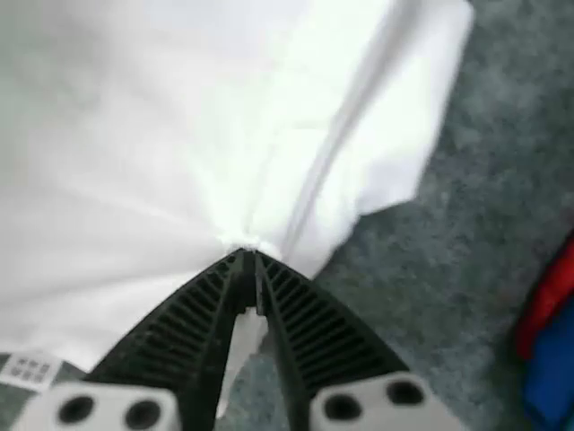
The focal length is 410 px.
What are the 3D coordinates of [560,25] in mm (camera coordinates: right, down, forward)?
(81, -53, 118)

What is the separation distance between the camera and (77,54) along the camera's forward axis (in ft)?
0.382

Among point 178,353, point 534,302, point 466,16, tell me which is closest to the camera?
point 178,353

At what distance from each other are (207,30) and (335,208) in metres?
0.063

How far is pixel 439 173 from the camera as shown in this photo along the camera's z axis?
0.128 meters

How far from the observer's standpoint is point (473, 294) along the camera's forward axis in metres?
0.140

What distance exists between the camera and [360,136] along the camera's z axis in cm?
11.9

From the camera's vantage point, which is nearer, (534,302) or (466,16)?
(466,16)

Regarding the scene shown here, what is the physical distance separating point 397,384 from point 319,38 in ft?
0.293

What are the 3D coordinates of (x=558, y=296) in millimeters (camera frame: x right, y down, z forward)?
(86, 27, 127)

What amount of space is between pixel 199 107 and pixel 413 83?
62 millimetres

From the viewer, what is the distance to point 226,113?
0.120 m

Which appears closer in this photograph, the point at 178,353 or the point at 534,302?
the point at 178,353

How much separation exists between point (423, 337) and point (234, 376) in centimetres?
6.8

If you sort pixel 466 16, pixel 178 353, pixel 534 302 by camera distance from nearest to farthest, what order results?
1. pixel 178 353
2. pixel 466 16
3. pixel 534 302

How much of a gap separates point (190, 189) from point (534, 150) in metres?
0.107

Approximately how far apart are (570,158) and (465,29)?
0.054 meters

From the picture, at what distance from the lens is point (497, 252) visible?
0.136 m

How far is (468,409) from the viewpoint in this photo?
0.153 m

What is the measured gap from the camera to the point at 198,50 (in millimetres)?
118

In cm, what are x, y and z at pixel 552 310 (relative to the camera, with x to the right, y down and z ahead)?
(8.5, 3.2, 12.8)

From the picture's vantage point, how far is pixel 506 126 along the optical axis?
125 mm

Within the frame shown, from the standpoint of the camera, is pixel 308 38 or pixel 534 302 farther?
pixel 534 302
